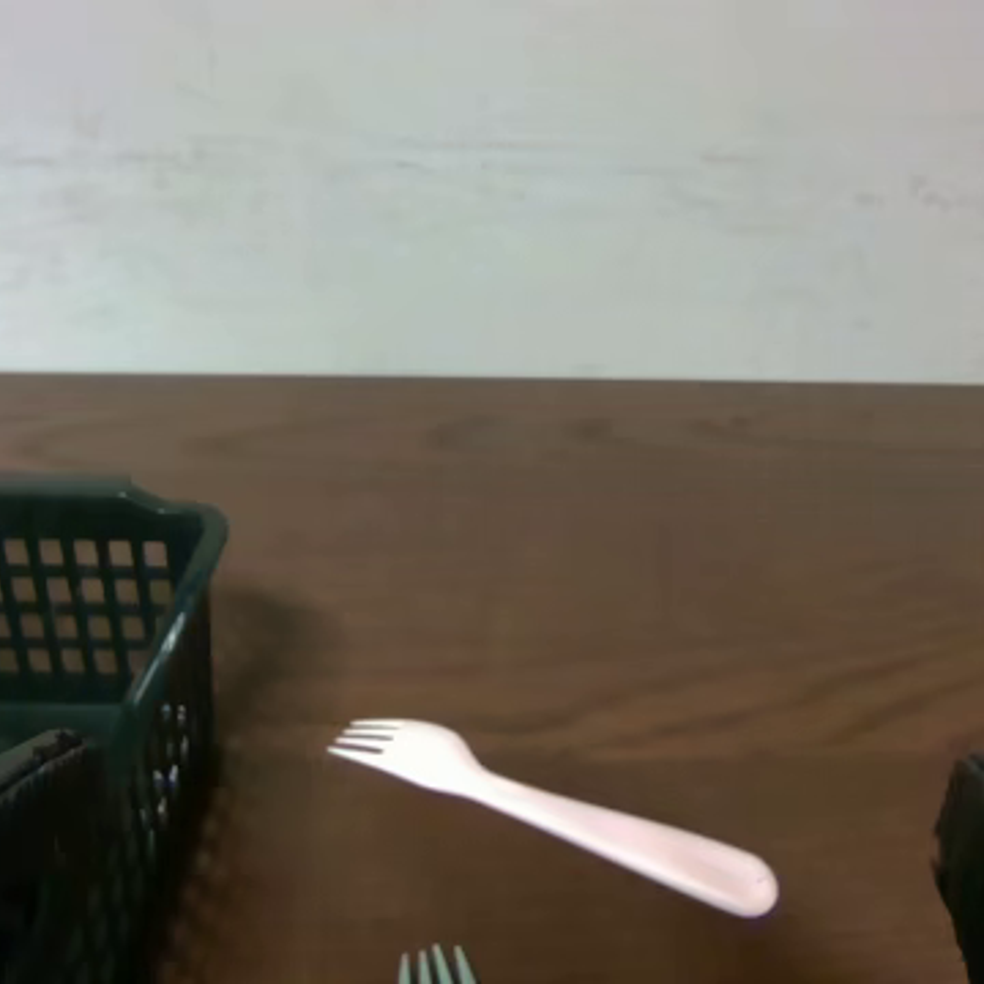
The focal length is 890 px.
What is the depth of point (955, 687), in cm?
36.5
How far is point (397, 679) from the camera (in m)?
0.358
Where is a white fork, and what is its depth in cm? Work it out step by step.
Pixel: (411, 750)
Opposite edges: (351, 725), (774, 895)
Apparent size = sqrt((774 - 351)^2 + (895 - 725)^2) = 456 px
Physical size ≈ 15.8 cm
Distance = focal length * physical size / apparent size = 890 * 15.8 / 456 = 30.8 cm
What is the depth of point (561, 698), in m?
0.352
